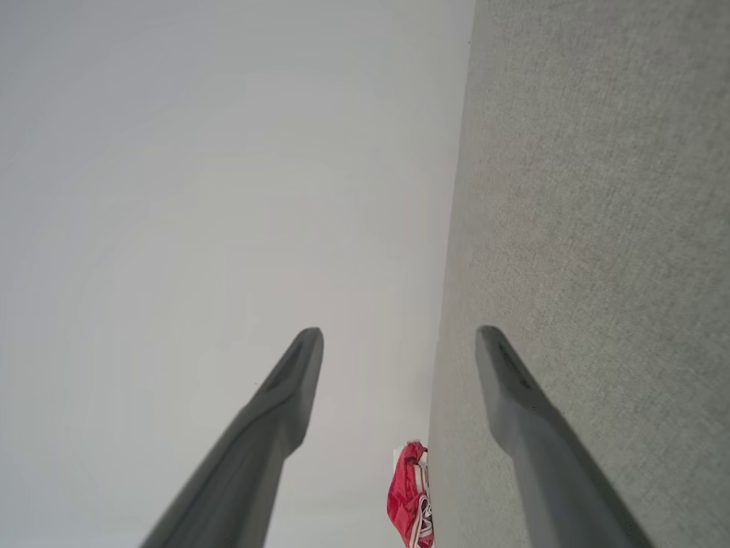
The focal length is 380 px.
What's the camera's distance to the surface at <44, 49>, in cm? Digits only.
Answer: 48.3
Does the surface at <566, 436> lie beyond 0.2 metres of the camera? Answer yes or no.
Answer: No
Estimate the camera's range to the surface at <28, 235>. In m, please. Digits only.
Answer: 0.601
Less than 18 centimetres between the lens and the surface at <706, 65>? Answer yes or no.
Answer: Yes
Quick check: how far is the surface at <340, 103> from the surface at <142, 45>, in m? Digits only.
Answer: 0.258
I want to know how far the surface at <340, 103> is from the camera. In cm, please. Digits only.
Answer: 53.0
